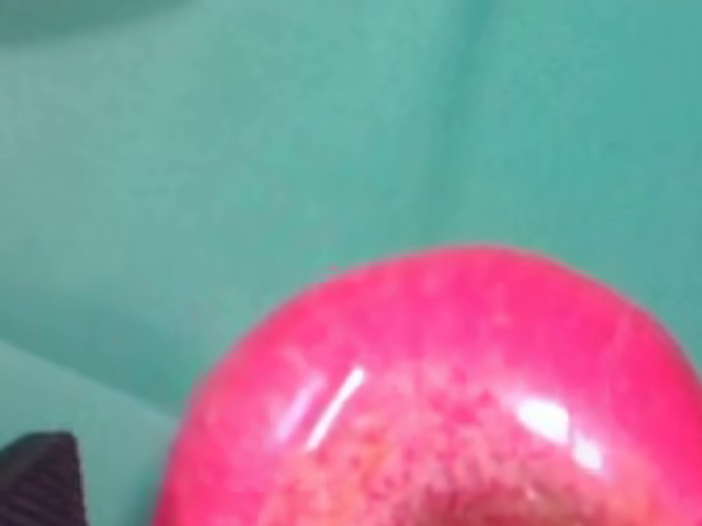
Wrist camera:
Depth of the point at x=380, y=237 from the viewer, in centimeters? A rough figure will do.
~18 centimeters.
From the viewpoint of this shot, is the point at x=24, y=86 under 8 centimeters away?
No.
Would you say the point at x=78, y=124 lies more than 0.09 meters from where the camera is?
Yes.
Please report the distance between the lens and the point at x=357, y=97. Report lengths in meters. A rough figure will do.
~0.18 meters.
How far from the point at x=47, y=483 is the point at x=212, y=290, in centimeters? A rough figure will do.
~7 centimeters.
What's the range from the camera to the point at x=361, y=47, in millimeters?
~184 millimeters.
